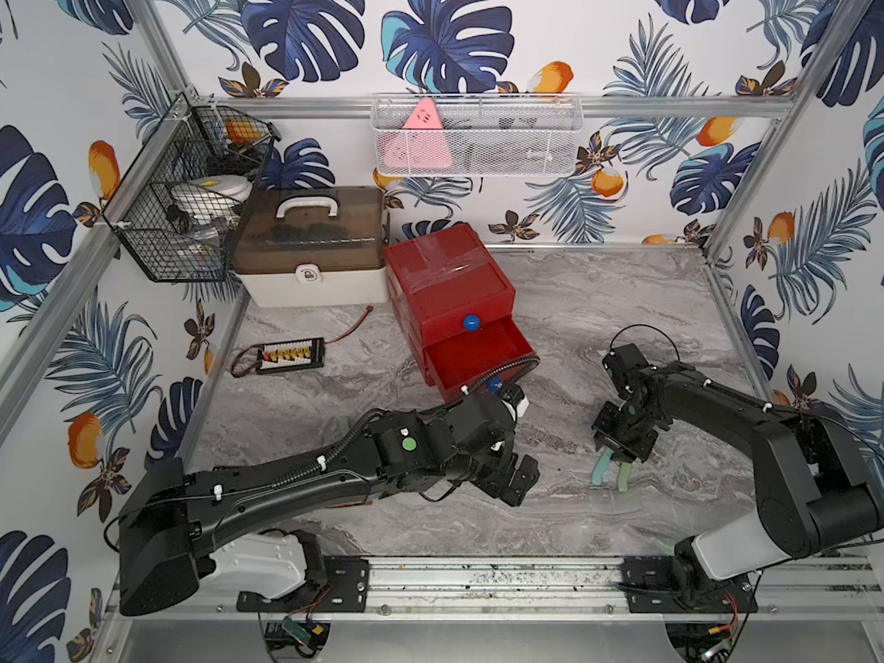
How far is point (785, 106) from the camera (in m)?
0.954
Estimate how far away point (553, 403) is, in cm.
96.5
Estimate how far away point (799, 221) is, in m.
0.955
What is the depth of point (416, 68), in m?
0.912
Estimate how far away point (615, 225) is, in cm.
123.7
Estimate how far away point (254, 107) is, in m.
0.955
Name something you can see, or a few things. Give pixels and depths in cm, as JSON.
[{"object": "pink triangle sign", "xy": [425, 118], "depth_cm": 90.1}, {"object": "brown lid white storage box", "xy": [291, 248], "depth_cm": 98.9}, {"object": "white item in basket", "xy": [216, 200], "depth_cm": 81.7}, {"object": "black orange battery charger", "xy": [290, 355], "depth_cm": 101.2}, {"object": "black wire basket", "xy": [180, 215], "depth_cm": 86.2}]
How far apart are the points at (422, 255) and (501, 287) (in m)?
0.168
